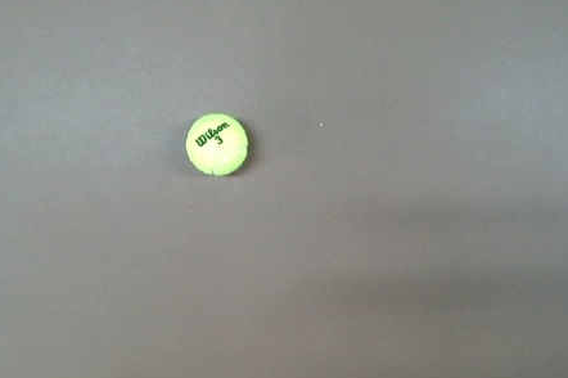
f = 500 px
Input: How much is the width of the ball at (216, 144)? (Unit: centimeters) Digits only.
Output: 7.0
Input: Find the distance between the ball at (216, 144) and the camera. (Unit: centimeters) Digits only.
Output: 53.7
